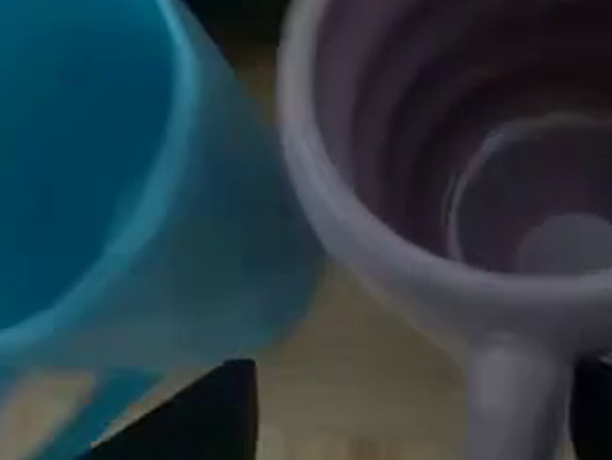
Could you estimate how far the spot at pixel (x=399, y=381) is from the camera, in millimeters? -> 198 millimeters
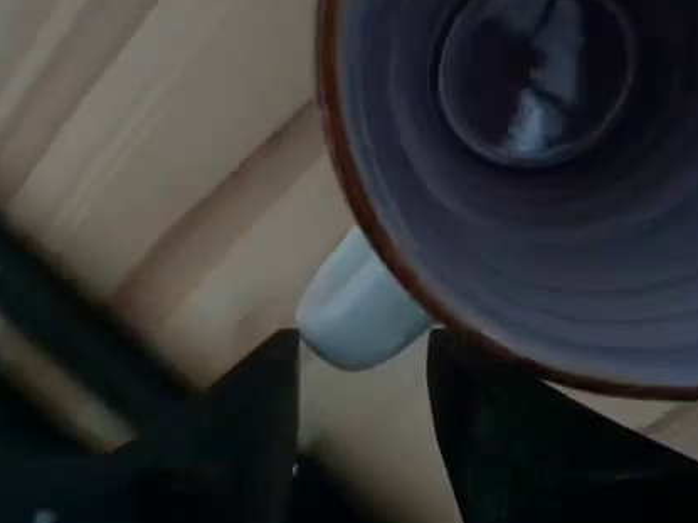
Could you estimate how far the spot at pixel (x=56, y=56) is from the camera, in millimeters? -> 167 millimeters
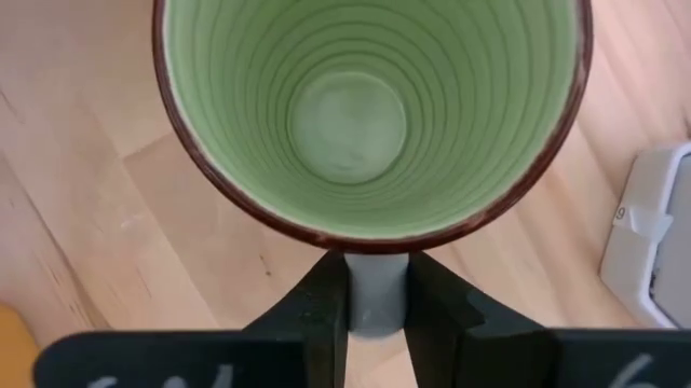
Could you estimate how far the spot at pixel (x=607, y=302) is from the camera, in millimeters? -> 177 millimeters
